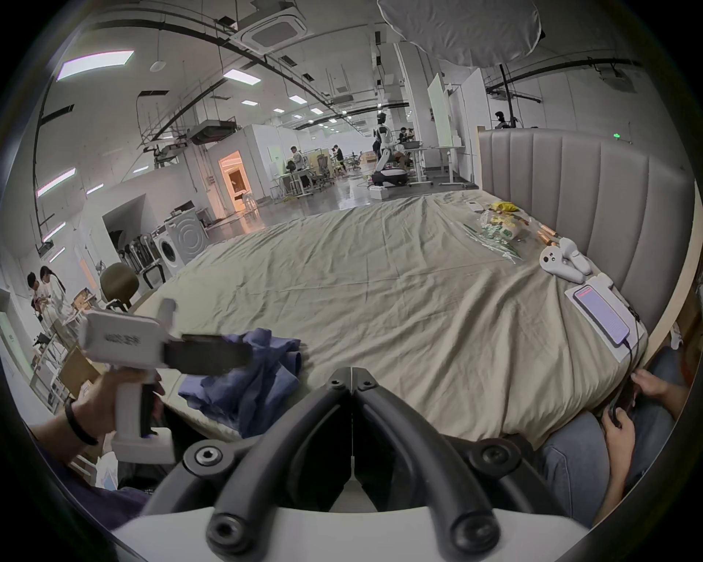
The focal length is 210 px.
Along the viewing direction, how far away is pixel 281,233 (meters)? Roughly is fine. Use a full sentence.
The estimated depth of pixel 281,233 from the camera is 1.0 m.
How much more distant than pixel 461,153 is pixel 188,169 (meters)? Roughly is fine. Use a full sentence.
The front-to-back separation from pixel 461,153 back to pixel 188,169 is 2.3 m.
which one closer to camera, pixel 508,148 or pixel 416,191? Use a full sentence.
For pixel 508,148 versus pixel 416,191, closer to the camera is pixel 508,148.
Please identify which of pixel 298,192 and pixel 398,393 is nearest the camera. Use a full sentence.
Between pixel 398,393 and pixel 298,192, the nearer to the camera turns out to be pixel 398,393.
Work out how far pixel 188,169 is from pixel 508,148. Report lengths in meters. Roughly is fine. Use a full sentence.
Pixel 188,169 and pixel 508,148 are 9.0 m apart.
